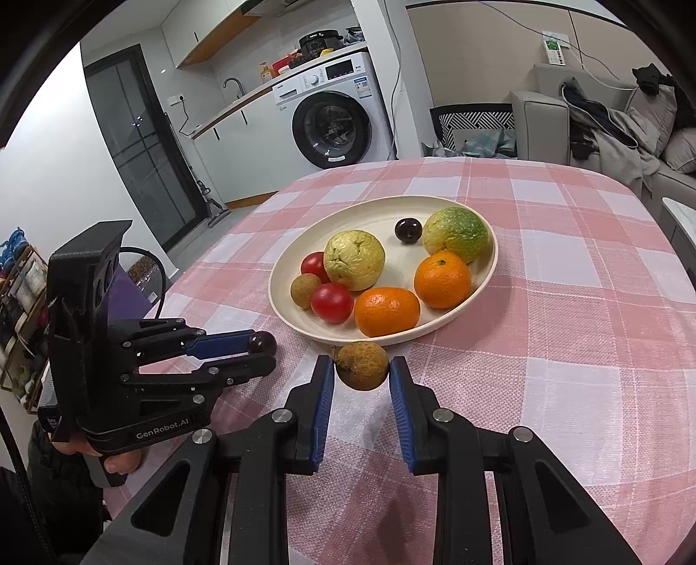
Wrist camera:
Q1. From the camera's point of view, is pixel (518, 115) more than 50 cm away?
A1. yes

Q2. Range to pixel (341, 214)? Use centimeters.
A2. 29.2 cm

Q3. For this image, determine the depth of pixel (445, 355). Use centimeters.
A3. 16.2 cm

